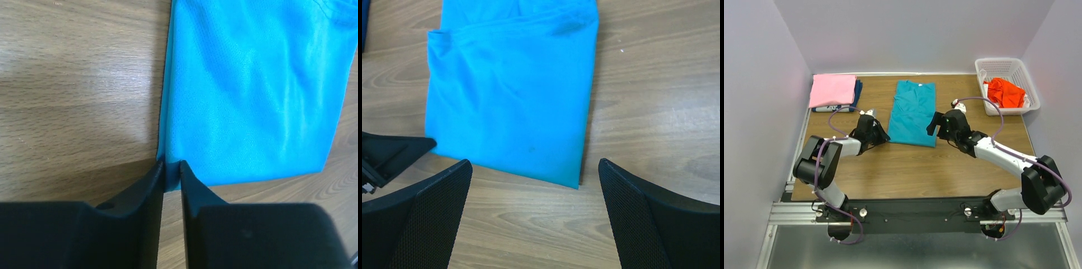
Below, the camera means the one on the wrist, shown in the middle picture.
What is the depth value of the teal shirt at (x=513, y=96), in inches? 10.2 in
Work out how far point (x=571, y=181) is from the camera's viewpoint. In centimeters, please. 23.4 cm
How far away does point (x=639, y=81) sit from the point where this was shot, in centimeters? 22.0 cm
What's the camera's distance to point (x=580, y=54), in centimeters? 22.5 cm
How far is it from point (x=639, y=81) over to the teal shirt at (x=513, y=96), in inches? 5.4 in
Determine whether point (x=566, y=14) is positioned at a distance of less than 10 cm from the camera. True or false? false
